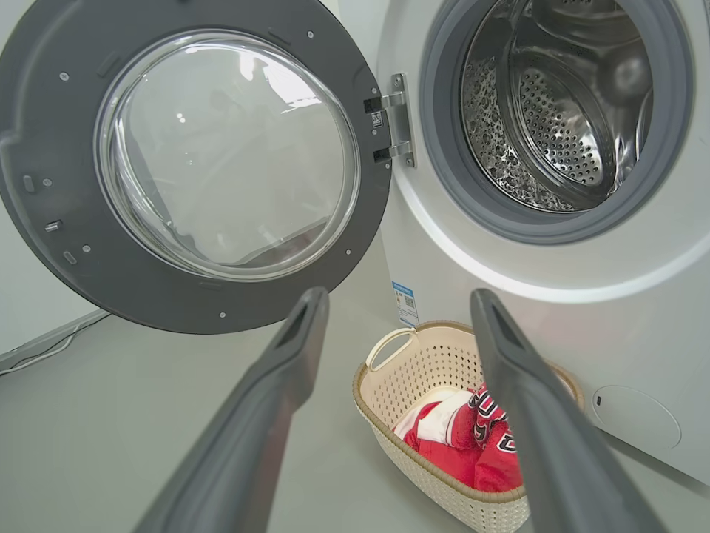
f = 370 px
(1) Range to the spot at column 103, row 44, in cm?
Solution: About 35.1 centimeters.
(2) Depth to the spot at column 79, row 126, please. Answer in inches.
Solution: About 14.0 inches.
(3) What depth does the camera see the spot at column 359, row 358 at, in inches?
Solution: About 29.7 inches.
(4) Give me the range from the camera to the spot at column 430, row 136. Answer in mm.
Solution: About 501 millimeters.
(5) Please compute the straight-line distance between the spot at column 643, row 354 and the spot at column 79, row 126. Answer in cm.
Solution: About 62.1 centimeters.
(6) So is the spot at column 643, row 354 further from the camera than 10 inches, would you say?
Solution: Yep.
